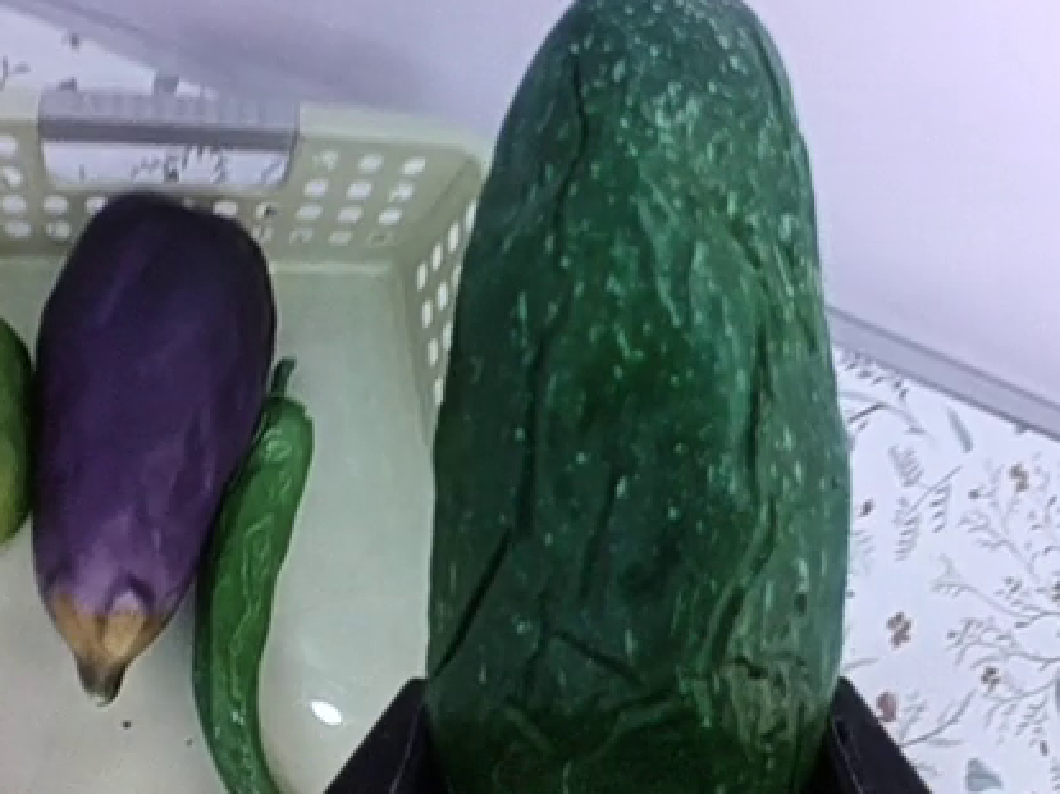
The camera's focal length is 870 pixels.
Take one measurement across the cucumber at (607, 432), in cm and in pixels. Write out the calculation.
Real size ≈ 3.8 cm
Opposite edges: (439, 428), (844, 438)
Size in pixels = √((844 − 439)² + (438 − 428)²) = 405 px
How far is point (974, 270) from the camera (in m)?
0.423
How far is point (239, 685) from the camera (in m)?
0.223
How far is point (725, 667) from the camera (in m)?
0.068
